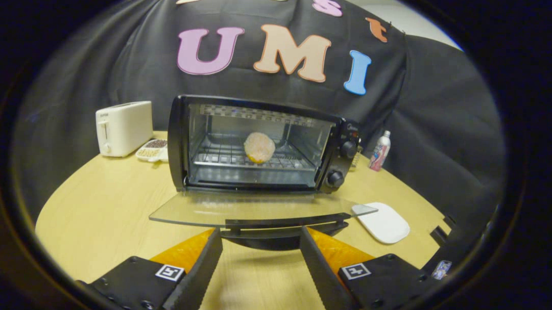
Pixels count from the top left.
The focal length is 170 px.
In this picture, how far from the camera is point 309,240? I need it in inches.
It's 4.5 in away.
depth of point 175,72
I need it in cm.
Close to 55.1 cm.
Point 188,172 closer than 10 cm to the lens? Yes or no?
no
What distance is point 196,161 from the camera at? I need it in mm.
I'd say 289 mm.
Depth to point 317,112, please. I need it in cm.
The camera is 27.5 cm from point 317,112.
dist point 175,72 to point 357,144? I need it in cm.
Best guess: 75.3 cm.
